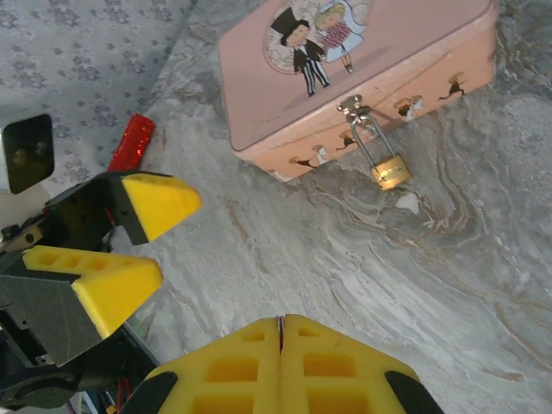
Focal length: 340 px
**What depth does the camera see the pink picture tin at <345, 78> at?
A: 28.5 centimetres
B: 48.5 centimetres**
A

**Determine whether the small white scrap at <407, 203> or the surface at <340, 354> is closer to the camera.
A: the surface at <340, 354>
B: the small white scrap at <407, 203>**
A

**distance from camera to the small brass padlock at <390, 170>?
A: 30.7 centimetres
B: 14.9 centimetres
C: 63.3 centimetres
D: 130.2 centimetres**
A

